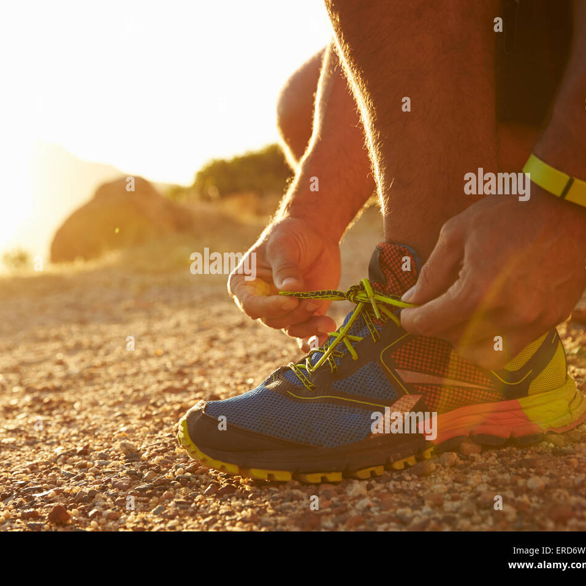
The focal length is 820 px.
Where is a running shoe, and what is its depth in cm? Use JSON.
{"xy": [382, 395], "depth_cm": 60.1}
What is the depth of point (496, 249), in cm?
50.1
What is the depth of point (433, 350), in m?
0.599
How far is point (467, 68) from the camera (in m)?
0.573
